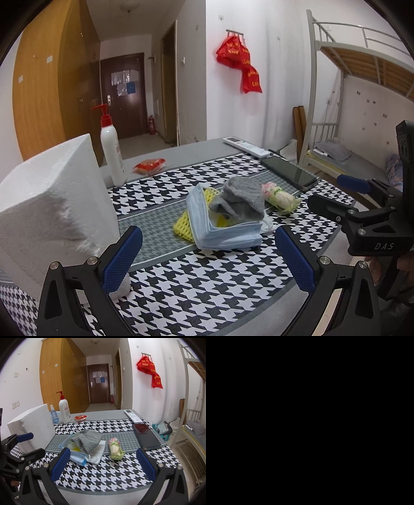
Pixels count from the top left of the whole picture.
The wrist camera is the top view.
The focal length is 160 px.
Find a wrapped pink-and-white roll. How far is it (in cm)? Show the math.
Location: (278, 198)
Edge pixels: (272, 206), (283, 189)
Apparent size = sqrt((283 - 272)^2 + (206 - 189)^2) = 20 px
True size: about 3.4 cm
Depth = focal length * true size / apparent size = 160 * 3.4 / 20 = 27.2 cm
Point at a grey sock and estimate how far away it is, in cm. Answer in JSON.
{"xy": [240, 200], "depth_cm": 22.8}
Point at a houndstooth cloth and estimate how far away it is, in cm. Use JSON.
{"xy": [207, 279], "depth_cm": 17.1}
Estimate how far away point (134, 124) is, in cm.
330.0
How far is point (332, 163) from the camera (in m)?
1.070
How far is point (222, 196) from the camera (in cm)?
23.2
